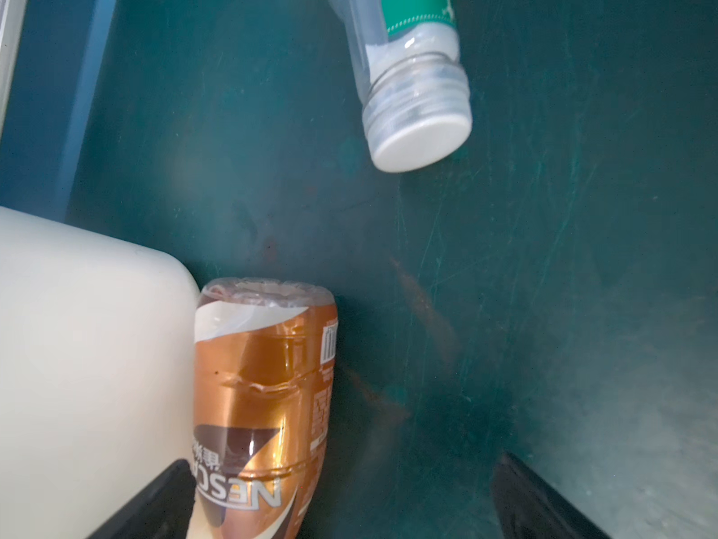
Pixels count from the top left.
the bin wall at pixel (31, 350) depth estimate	3.9 inches
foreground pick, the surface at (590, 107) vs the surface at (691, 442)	the surface at (691, 442)
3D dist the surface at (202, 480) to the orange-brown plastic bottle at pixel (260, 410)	1.4 inches
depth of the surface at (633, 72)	4.6 inches
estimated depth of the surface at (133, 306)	5.6 inches
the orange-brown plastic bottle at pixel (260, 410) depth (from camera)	4.0 inches
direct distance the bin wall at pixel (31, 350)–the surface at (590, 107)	8.7 inches
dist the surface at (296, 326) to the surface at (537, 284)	3.7 inches
